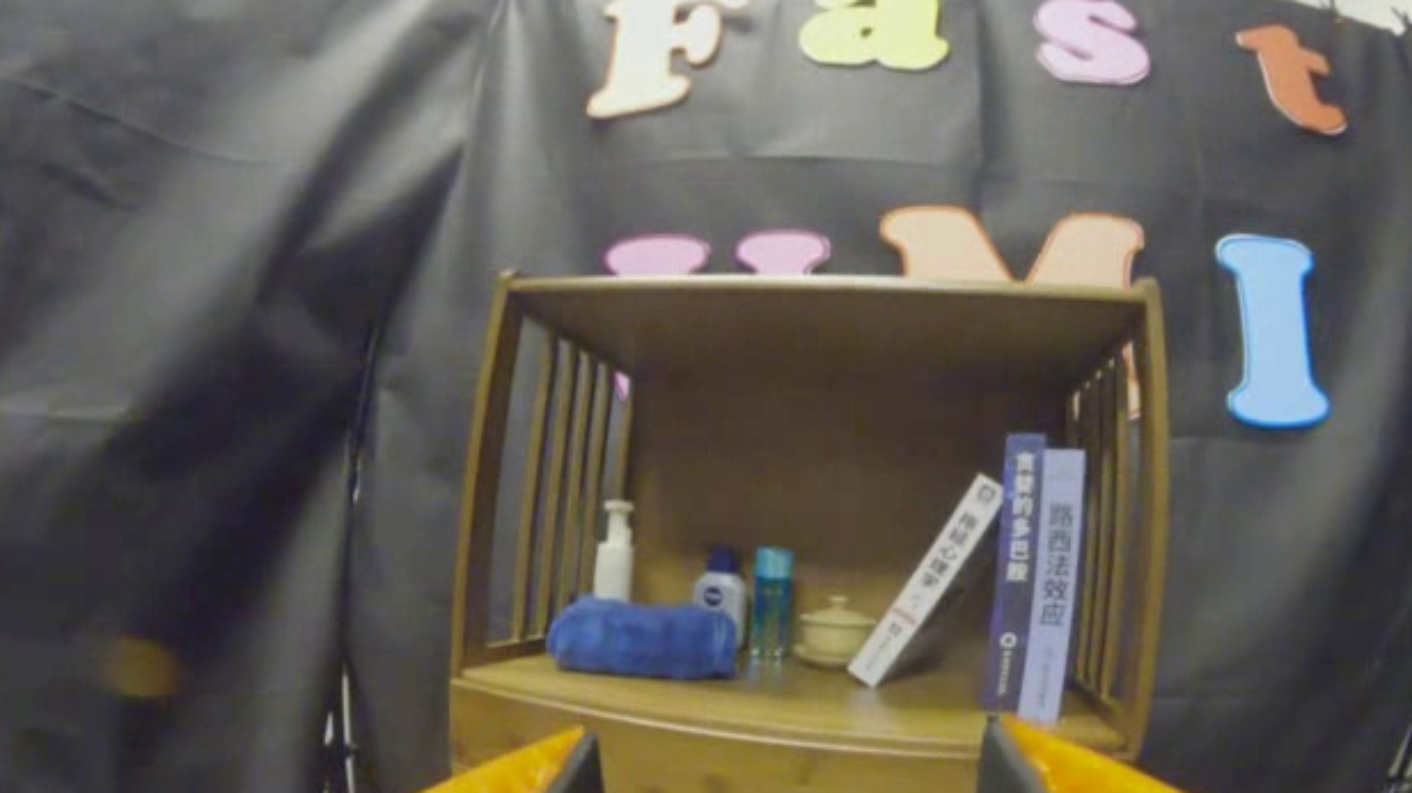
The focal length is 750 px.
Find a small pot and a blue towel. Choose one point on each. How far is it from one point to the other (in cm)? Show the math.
Small pot: pixel (837, 629), depth ≈ 75.0 cm
Blue towel: pixel (633, 640), depth ≈ 62.8 cm
Offset across the image ≈ 18.5 cm
Depth offset = 75.0 − 62.8 = 12.2 cm
Distance = √(offset across the image² + depth offset²) = √(18.5² + 12.2²) = 22.2 cm
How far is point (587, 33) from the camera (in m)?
1.129
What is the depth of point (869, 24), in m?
1.070
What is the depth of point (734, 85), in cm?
106.0
